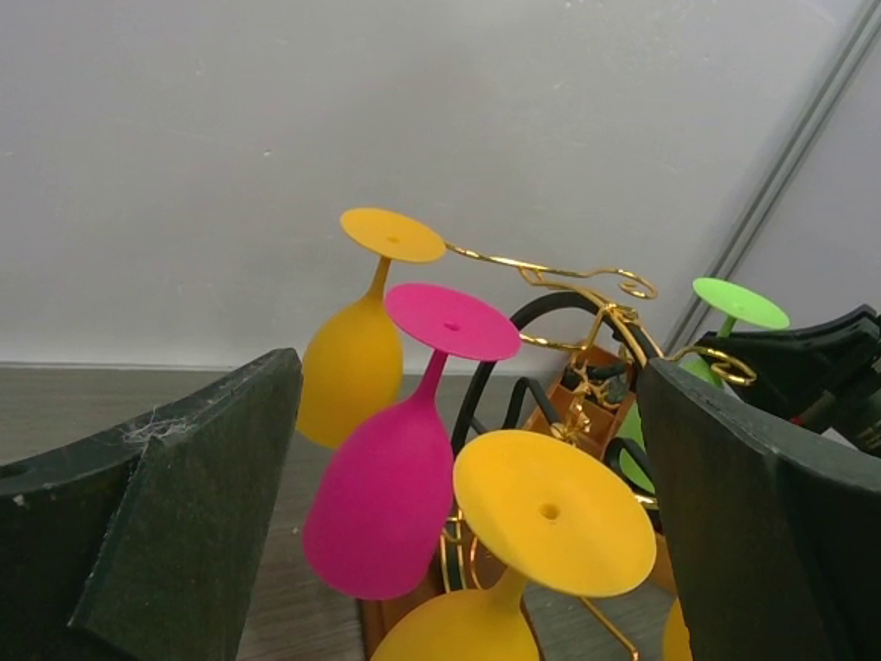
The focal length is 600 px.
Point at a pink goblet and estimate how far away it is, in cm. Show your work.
Position in the image: (383, 500)
Opposite edges: (341, 589), (464, 293)
Apparent size = √((464 − 341)² + (589 − 293)²) = 321 px
Real size ≈ 18.2 cm
Distance = focal length × real size ÷ apparent size = 600 × 18.2 ÷ 321 = 34.0 cm
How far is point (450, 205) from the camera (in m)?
0.673
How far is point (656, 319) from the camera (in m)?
0.959
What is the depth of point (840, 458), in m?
0.084
